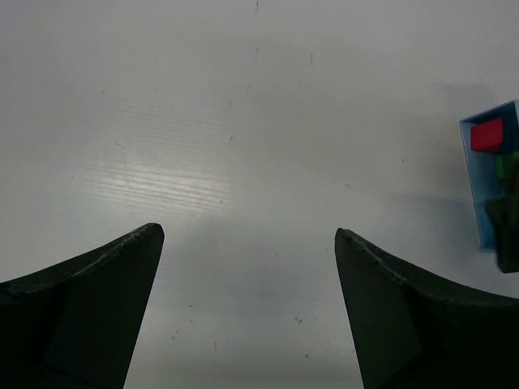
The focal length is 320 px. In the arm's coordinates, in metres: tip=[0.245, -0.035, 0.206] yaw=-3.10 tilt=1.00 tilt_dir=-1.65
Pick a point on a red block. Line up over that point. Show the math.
Red block: pixel (487, 134)
Spot straight below the gripper: (221, 231)
Offset right in the picture ≈ 0.300 m
Offset up in the picture ≈ 0.114 m
Picture right, in the arm's axes = (cos(yaw), sin(yaw)) = (cos(-3.10), sin(-3.10)) = (-0.999, -0.042)
Picture up, in the arm's axes = (-sin(yaw), cos(yaw)) = (0.042, -0.999)
Move = offset right * picture right + offset up * picture up = 0.300 * (-0.999, -0.042) + 0.114 * (0.042, -0.999) = (-0.295, -0.126) m
Target = tip + move = (0.245, -0.035) + (-0.295, -0.126) = (-0.050, -0.161) m
Length of the move = sqrt((-0.295)^2 + (-0.126)^2) = 0.321 m
Lined up already (within 0.02 m)? 0.321 >= 0.02, so no
